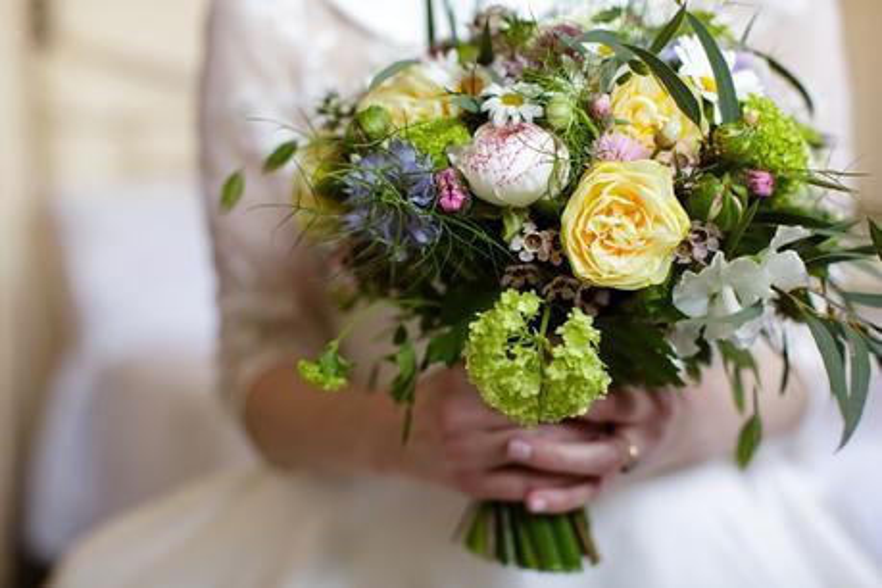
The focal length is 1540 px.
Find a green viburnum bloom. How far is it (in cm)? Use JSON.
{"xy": [535, 362], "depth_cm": 78.5}
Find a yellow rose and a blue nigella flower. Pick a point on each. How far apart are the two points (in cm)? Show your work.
Yellow rose: at (623, 225), depth: about 78.9 cm
Blue nigella flower: at (392, 198), depth: about 82.6 cm
Offset in the image plane: about 12.0 cm
Depth offset = 82.6 - 78.9 = 3.7 cm
Total distance = sqrt(offset in the image plane^2 + depth offset^2) = sqrt(12.0^2 + 3.7^2) = 12.6 cm
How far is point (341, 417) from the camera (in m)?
1.159
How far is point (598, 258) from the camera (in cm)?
78.9
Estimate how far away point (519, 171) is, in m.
0.801
